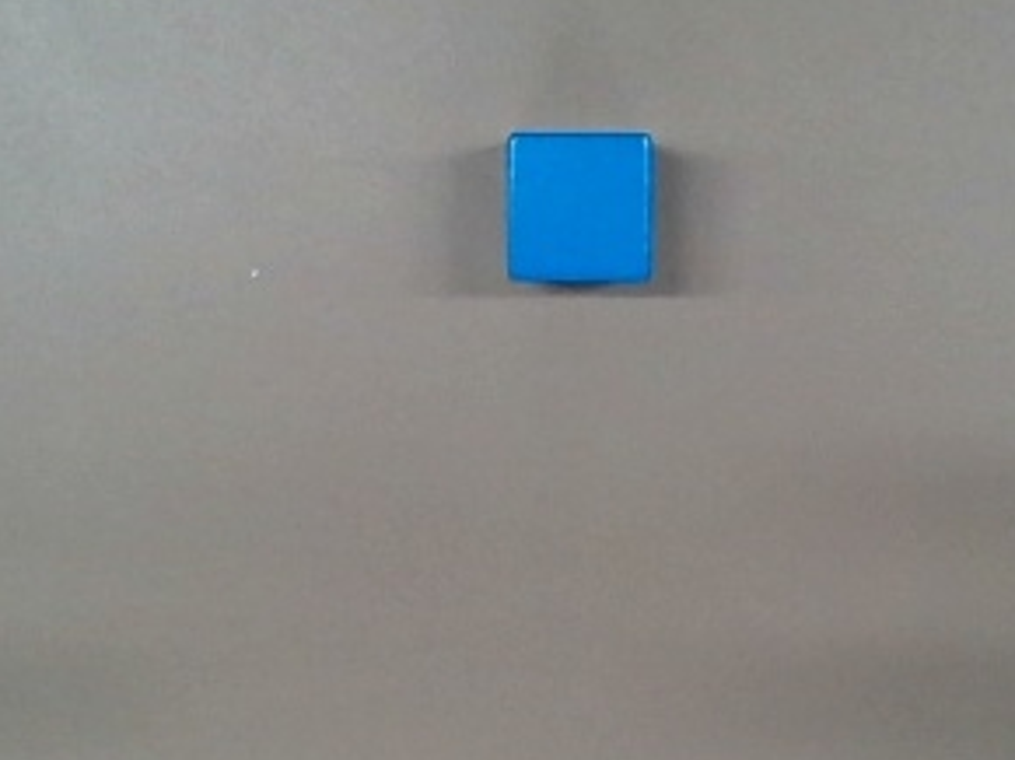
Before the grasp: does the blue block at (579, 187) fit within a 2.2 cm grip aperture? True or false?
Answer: false
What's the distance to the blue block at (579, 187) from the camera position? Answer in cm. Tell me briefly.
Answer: The camera is separated from the blue block at (579, 187) by 46.0 cm.
